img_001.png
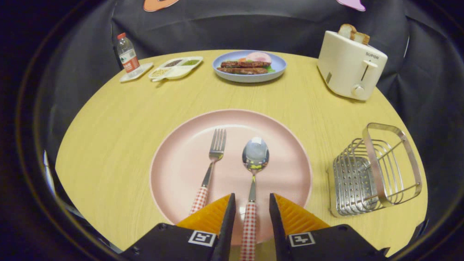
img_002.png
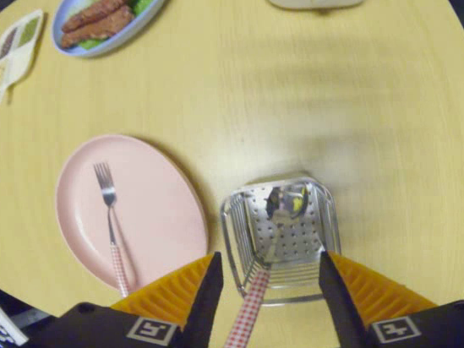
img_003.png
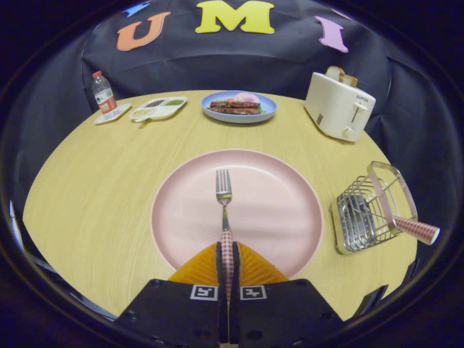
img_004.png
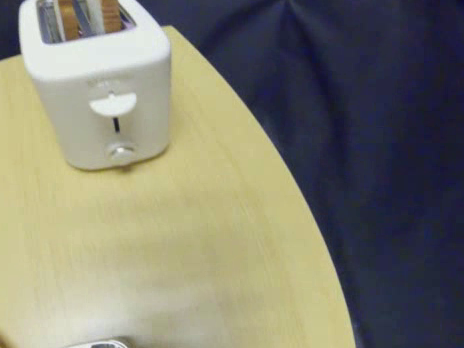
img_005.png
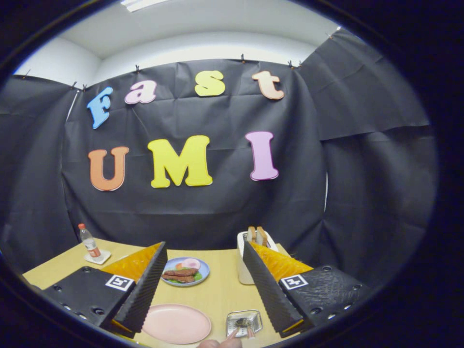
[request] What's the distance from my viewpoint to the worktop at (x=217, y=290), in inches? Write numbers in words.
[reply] Fifteen inches
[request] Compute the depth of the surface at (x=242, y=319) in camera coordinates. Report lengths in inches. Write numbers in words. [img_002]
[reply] Six inches
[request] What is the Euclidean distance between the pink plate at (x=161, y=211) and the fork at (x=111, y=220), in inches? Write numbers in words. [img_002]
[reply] Three inches
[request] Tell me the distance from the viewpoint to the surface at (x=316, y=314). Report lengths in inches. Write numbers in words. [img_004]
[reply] Thirteen inches
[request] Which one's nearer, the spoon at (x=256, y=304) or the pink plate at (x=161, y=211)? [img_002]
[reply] The spoon
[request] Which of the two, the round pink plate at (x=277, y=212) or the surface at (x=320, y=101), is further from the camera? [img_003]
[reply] The surface at (x=320, y=101)
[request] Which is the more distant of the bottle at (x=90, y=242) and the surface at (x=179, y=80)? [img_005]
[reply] The surface at (x=179, y=80)
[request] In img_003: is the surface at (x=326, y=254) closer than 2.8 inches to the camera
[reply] No
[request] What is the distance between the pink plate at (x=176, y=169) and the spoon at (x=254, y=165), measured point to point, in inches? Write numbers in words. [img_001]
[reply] Four inches
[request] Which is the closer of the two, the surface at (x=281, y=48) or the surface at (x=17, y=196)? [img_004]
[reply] The surface at (x=17, y=196)
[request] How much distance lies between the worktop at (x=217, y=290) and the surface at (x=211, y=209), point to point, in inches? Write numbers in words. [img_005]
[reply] Eighteen inches
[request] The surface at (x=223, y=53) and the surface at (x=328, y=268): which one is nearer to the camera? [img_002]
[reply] The surface at (x=328, y=268)
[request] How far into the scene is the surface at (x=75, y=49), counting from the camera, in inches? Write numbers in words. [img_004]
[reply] Nine inches
